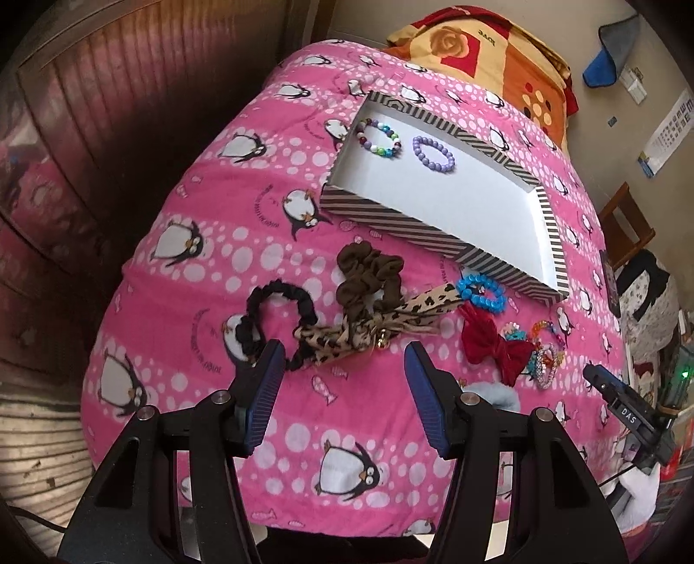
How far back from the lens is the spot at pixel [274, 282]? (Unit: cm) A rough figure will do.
20
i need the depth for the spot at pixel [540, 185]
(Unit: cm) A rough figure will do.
35
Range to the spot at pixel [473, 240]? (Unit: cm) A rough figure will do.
29
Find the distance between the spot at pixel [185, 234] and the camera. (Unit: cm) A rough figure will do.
21
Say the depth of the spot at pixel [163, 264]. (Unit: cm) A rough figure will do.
19
